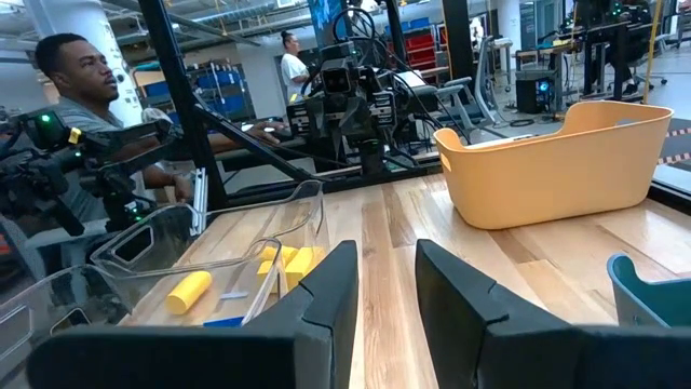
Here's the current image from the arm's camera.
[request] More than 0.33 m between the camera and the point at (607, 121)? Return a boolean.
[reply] True
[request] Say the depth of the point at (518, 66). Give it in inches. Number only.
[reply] 187.7
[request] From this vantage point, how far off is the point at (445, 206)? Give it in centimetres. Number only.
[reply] 58.2
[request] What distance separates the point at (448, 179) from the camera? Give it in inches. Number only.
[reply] 20.7
